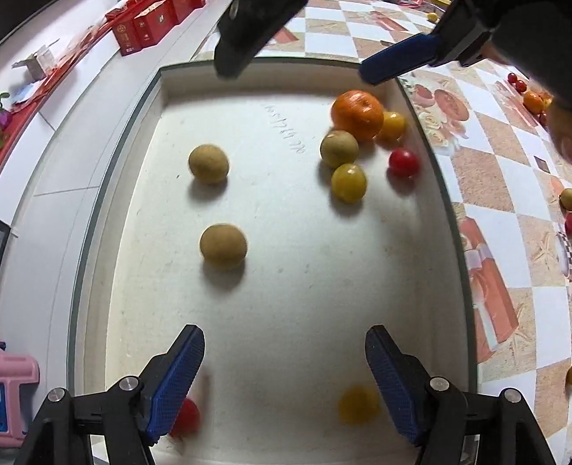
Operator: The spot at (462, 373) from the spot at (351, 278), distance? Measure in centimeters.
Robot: 8.5
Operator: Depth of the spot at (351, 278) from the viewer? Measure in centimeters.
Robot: 15.1
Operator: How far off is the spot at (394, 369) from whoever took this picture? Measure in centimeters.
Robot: 7.8
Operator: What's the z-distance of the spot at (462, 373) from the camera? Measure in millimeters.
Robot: 107
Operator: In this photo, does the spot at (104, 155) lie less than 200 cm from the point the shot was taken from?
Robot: yes
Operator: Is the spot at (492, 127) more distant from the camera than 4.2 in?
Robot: yes
